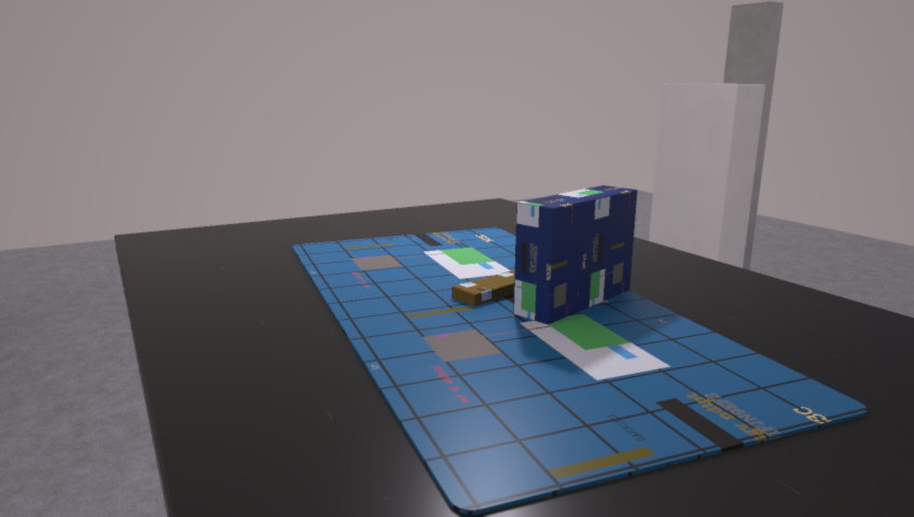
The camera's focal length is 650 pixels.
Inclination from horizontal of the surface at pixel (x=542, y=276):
90°
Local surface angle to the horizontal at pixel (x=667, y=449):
0°
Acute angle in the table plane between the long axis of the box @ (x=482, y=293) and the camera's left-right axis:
42°
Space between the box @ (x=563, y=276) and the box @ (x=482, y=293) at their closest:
32 mm
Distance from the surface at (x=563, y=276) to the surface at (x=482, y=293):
83 mm
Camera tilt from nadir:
75°
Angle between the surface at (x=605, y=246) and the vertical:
0°
